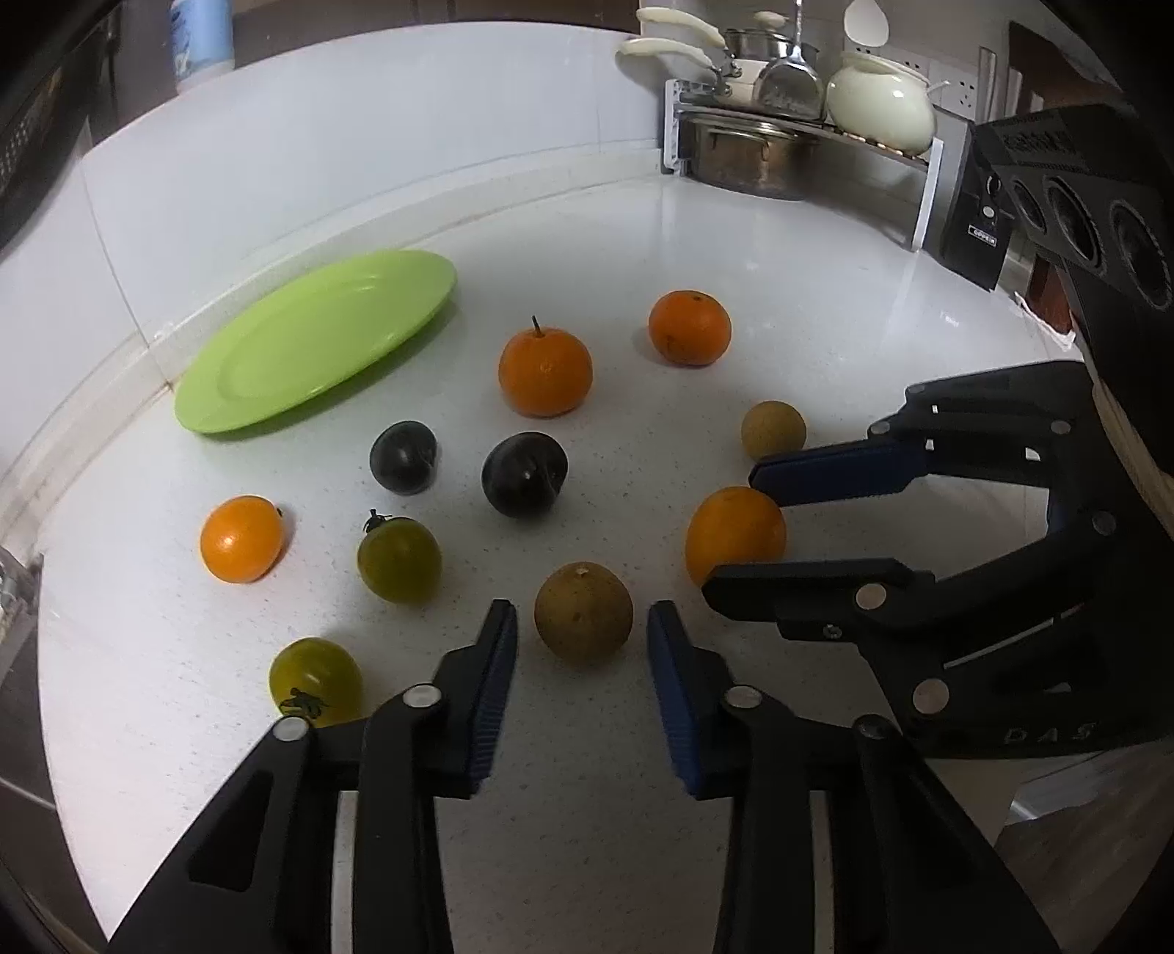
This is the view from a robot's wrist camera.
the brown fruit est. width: 2.7 cm
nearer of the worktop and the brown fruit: the brown fruit
